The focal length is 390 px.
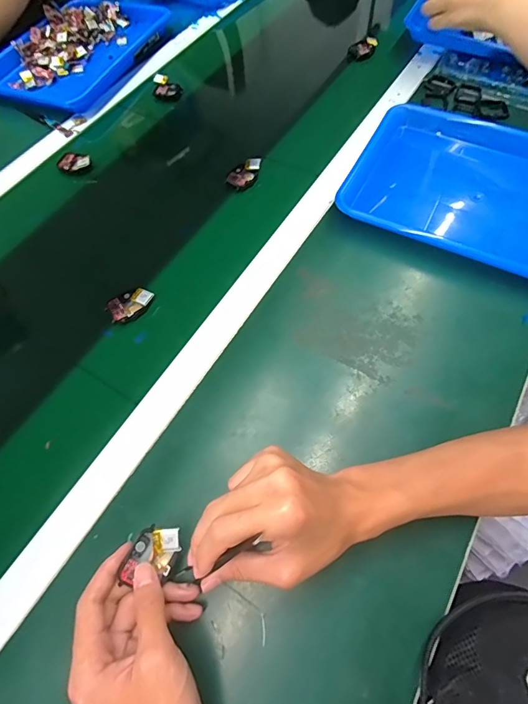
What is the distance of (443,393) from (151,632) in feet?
1.11

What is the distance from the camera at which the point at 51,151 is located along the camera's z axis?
0.63 meters

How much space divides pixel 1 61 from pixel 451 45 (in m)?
0.80

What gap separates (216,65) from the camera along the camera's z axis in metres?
2.19

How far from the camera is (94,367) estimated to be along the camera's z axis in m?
0.44

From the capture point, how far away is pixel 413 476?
1.050 ft

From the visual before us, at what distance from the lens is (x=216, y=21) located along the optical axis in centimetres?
79.1

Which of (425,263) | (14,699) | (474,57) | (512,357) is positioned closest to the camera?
(14,699)

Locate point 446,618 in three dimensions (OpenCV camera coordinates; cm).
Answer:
(14.9, 21.9, 31.8)

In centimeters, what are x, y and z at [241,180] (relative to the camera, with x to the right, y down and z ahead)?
(-3.2, -24.4, 55.3)

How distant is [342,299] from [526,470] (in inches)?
9.77

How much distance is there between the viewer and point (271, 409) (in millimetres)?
408

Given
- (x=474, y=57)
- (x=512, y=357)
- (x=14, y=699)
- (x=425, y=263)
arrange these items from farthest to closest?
1. (x=474, y=57)
2. (x=425, y=263)
3. (x=512, y=357)
4. (x=14, y=699)

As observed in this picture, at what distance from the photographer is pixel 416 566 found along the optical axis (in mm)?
333

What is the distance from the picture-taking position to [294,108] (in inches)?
92.33

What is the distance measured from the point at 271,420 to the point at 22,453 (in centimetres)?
25.8

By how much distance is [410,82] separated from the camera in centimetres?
65.2

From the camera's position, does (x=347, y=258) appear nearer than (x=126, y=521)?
No

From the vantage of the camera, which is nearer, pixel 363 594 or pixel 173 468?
pixel 363 594

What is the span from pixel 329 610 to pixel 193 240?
48.0 cm

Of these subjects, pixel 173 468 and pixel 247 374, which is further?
pixel 247 374

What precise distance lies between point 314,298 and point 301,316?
0.03 meters

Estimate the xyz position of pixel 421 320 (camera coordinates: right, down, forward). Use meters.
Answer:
(0.181, -0.036, 0.446)
